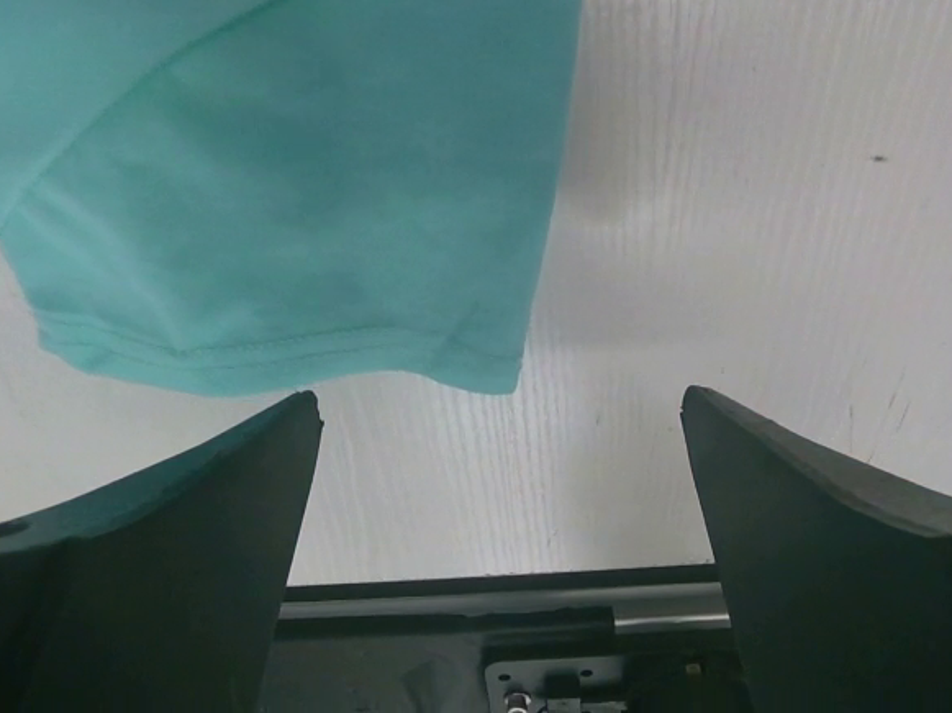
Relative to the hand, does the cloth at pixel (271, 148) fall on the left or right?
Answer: Left.
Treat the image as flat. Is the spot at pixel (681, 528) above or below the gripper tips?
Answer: Below.
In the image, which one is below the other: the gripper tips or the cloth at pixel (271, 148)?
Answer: The gripper tips.
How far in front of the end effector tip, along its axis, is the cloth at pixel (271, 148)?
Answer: 0.07 meters.
